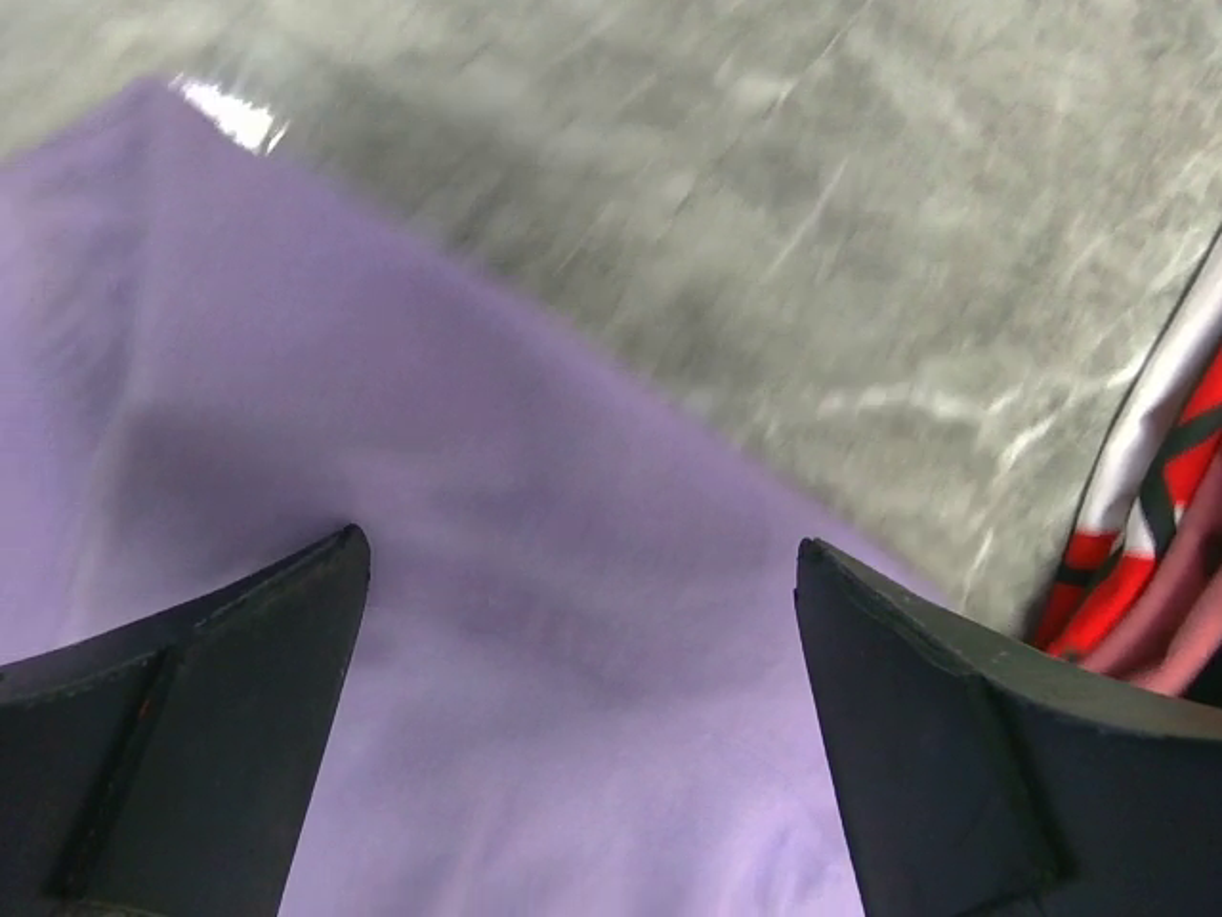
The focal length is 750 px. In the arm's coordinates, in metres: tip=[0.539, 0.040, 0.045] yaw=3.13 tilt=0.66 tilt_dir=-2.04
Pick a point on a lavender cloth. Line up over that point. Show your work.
Lavender cloth: at (243, 371)
Where the gripper would land: (550, 513)
Offset right in the picture ~ -0.059 m
Offset up in the picture ~ 0.035 m
Picture right, in the arm's axes = (cos(yaw), sin(yaw)) = (cos(3.13), sin(3.13)) = (-1.000, 0.012)
Picture up, in the arm's axes = (-sin(yaw), cos(yaw)) = (-0.012, -1.000)
Move = offset right * picture right + offset up * picture up = -0.059 * (-1.000, 0.012) + 0.035 * (-0.012, -1.000) = (0.059, -0.036) m
New position = tip + move = (0.539, 0.040) + (0.059, -0.036) = (0.598, 0.004) m
Length of the move = sqrt(0.059**2 + (-0.036)**2) = 0.069 m
Lined up before the move (within 0.02 m)? 0.069 >= 0.02, so no
